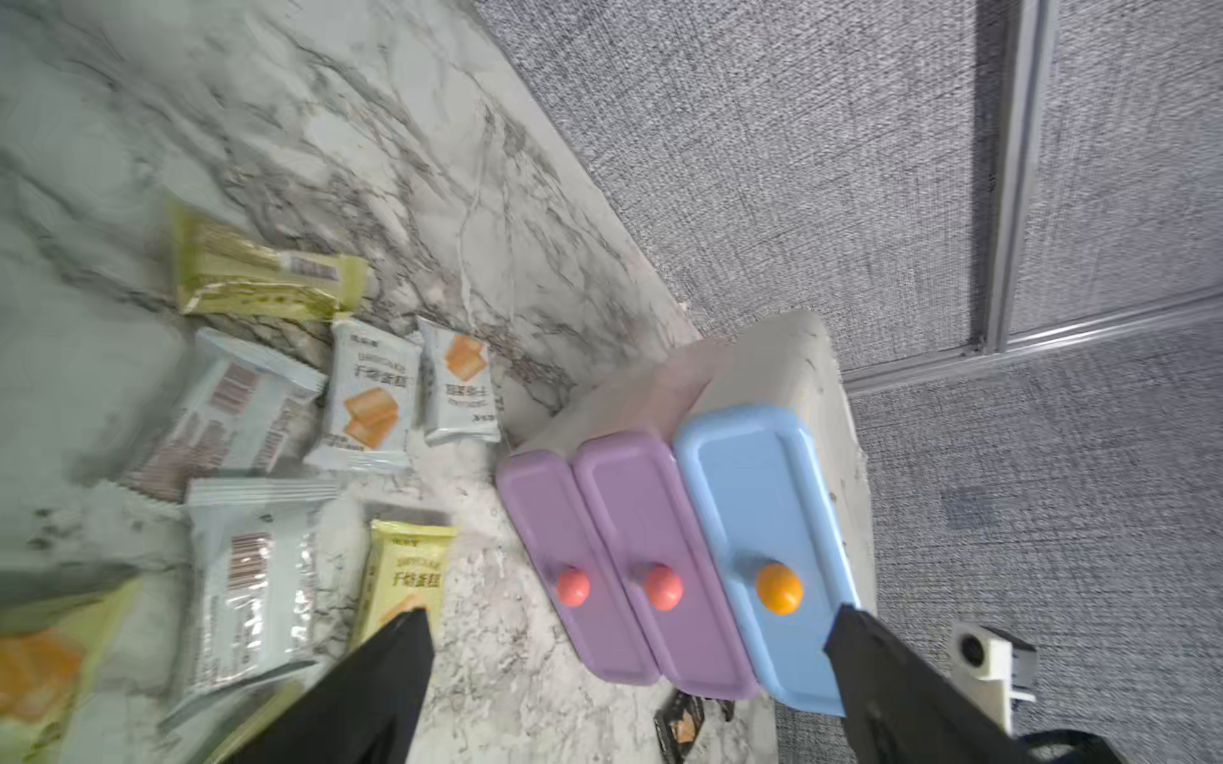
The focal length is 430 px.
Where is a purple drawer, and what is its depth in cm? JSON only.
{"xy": [626, 468], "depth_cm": 25.7}
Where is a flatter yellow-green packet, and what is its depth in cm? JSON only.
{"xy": [244, 277], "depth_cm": 19.6}
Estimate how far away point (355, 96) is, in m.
0.290
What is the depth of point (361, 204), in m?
0.277
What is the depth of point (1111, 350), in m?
0.732
